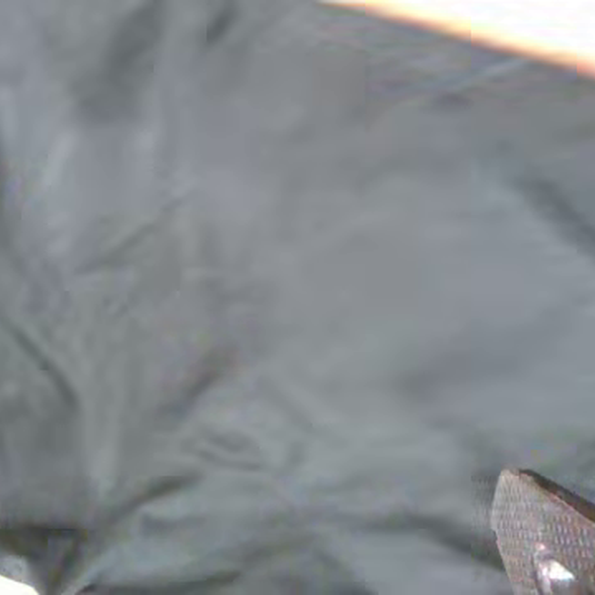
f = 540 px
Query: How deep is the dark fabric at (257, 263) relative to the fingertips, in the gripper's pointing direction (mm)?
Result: Around 131 millimeters to go.
